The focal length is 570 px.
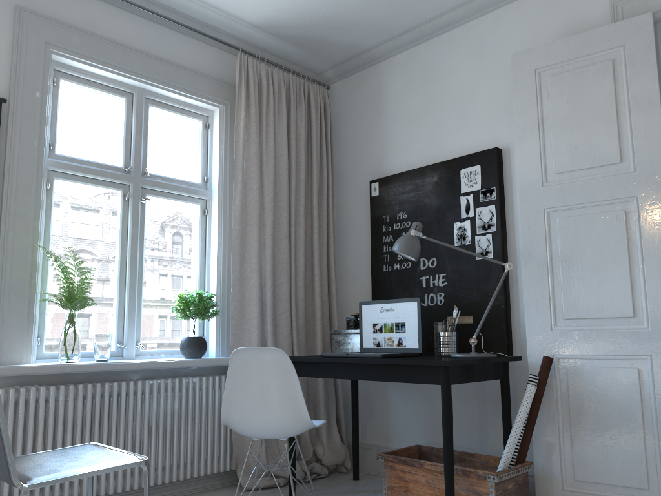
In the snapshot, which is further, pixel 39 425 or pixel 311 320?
pixel 311 320

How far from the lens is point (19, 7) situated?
287 cm

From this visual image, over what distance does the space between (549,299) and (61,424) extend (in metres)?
2.41

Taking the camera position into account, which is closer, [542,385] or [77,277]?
[542,385]

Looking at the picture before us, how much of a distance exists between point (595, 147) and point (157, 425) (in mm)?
2638

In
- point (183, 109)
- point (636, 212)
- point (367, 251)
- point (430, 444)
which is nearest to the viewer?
point (636, 212)

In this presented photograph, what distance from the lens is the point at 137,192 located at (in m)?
3.32

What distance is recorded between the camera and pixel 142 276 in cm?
332

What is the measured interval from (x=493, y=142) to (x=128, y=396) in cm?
243

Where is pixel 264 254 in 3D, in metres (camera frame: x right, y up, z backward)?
(-0.40, 0.02, -3.52)

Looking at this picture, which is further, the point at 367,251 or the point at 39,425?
the point at 367,251

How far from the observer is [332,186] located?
13.2ft

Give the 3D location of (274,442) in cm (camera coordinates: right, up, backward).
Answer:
(-33, -110, -342)

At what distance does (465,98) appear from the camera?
344 centimetres

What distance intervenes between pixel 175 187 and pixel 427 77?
5.68 ft

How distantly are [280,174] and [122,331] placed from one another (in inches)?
53.7

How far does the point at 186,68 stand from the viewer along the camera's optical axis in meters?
3.54

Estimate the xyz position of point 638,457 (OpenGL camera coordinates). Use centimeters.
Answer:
(135, -87, -250)

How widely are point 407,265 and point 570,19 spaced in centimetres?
161

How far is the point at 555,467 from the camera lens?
8.85ft

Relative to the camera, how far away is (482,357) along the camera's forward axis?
2.81 m

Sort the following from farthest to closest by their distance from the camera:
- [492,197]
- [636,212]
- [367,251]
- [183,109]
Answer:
1. [367,251]
2. [183,109]
3. [492,197]
4. [636,212]

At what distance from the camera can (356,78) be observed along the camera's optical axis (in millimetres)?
4113
